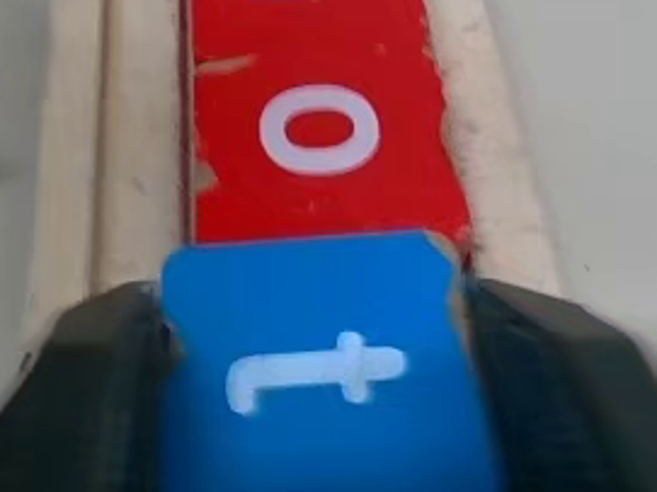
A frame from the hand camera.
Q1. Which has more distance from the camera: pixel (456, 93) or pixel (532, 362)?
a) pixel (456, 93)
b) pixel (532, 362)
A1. a)

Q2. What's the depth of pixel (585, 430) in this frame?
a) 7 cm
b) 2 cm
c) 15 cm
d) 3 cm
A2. a)

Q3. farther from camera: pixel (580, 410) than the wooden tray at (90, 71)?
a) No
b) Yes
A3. a)

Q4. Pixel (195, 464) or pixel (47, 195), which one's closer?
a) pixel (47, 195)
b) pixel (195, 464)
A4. b)

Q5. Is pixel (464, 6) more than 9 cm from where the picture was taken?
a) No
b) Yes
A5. b)

